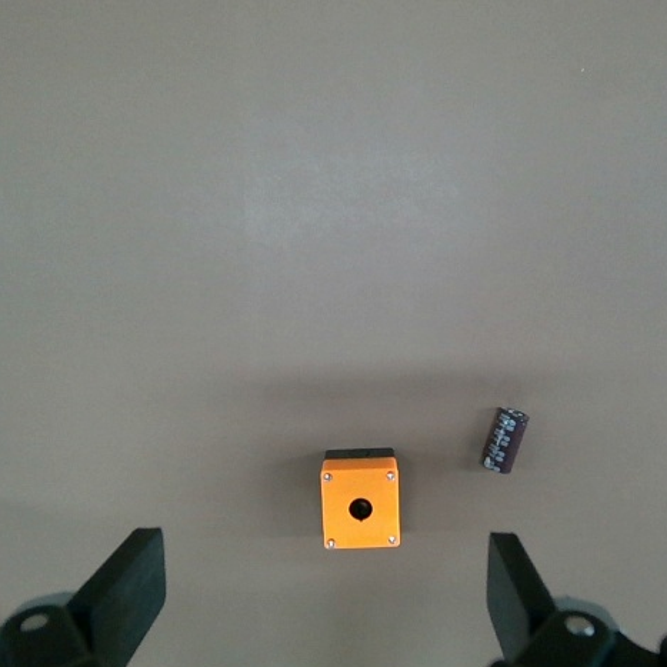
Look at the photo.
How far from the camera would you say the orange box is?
53.8 centimetres.
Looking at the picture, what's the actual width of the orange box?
7.0 centimetres.
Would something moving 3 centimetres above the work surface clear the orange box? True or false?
False.
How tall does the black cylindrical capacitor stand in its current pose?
2.8 centimetres.
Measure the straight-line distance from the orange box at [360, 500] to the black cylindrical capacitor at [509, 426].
16.2 centimetres.
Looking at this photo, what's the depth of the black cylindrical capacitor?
54.2 centimetres.
